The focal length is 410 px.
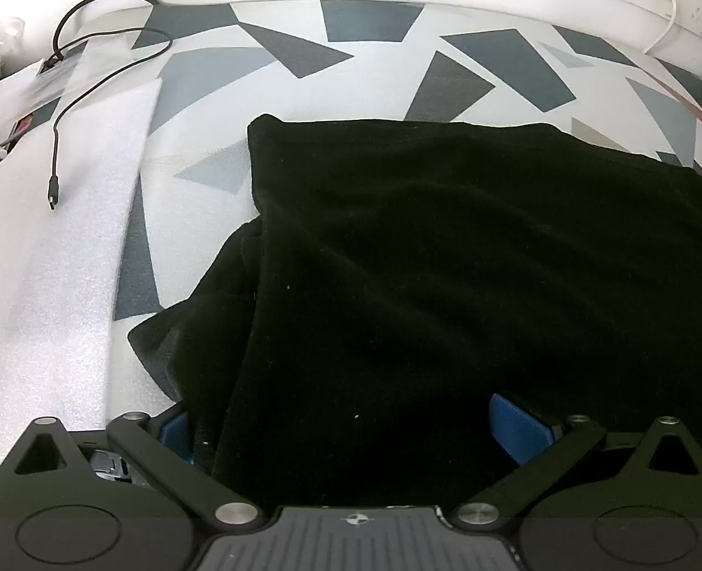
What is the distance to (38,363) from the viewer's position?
15.8 cm

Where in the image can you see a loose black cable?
(55,160)

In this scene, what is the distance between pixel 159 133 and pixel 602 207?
281 mm

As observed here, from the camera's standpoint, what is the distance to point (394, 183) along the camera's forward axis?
202mm

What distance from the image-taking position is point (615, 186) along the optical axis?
0.709ft

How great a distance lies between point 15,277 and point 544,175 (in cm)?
31.6

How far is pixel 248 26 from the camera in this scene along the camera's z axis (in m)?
0.32

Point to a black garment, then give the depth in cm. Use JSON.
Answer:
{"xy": [465, 271], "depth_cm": 17.1}

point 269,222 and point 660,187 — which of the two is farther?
point 660,187

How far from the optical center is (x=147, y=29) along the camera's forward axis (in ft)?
1.05

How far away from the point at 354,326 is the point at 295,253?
3.7 centimetres

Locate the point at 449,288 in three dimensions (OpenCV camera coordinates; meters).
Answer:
(0.040, 0.001, 0.165)

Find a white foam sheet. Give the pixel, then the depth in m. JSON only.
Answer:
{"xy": [22, 271], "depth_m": 0.184}

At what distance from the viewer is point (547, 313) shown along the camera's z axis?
0.529 ft

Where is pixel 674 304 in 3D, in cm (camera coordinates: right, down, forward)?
(17.1, 0.9, 16.9)

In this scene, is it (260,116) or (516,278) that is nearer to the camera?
(516,278)

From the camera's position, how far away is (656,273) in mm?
178

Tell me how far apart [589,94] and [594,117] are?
0.04 meters

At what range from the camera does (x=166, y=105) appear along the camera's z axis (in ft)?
0.84

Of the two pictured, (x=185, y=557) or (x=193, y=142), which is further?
(x=193, y=142)
